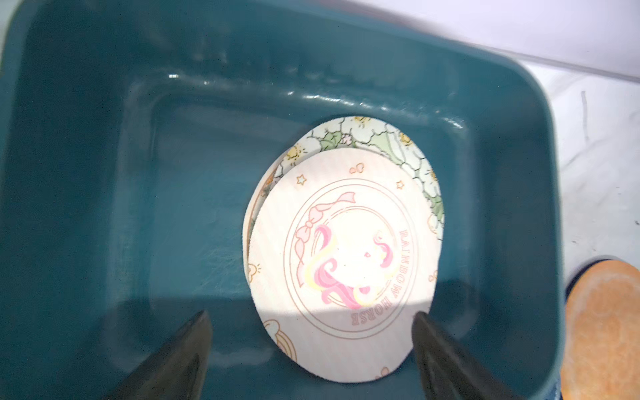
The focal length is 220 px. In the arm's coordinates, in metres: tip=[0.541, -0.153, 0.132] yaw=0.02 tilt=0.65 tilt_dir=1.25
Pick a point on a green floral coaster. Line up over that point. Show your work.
Green floral coaster: pixel (380, 139)
Going straight down, the gripper lands at: (289, 279)
Offset right in the image ~ 0.086 m
Offset up in the image ~ 0.118 m
Image right, in the arm's axes = (cos(yaw), sin(yaw)) = (cos(0.02), sin(0.02)) = (1.000, 0.020)
Image up, in the arm's axes = (-sin(yaw), cos(yaw)) = (-0.020, 1.000)
Move = offset right * image right + offset up * image up = 0.086 * (1.000, 0.020) + 0.118 * (-0.020, 1.000) = (0.084, 0.120) m
Target = tip + move = (0.541, -0.153) + (0.084, 0.120) = (0.625, -0.033) m
Distance to move = sqrt(0.084**2 + 0.120**2) = 0.146 m
Already lined up (within 0.02 m)? 0.146 >= 0.02, so no
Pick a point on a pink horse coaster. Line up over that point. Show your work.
Pink horse coaster: pixel (345, 263)
Going straight down, the gripper lands at: (289, 279)
Offset right in the image ~ 0.049 m
Offset up in the image ~ 0.010 m
Image right, in the arm's axes = (cos(yaw), sin(yaw)) = (cos(0.02), sin(0.02)) = (1.000, 0.020)
Image up, in the arm's axes = (-sin(yaw), cos(yaw)) = (-0.020, 1.000)
Move = offset right * image right + offset up * image up = 0.049 * (1.000, 0.020) + 0.010 * (-0.020, 1.000) = (0.049, 0.011) m
Target = tip + move = (0.541, -0.153) + (0.049, 0.011) = (0.590, -0.142) m
Distance to move = sqrt(0.049**2 + 0.011**2) = 0.050 m
Already lined up (within 0.02 m)? 0.050 >= 0.02, so no
